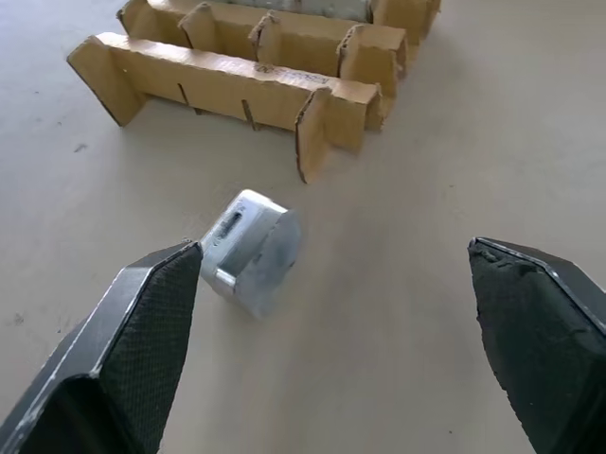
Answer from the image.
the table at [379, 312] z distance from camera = 14.6 centimeters.
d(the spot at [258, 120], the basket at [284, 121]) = Basket not visible.
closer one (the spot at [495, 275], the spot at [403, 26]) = The spot at [495, 275].
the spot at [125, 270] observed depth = 7.5 centimeters.
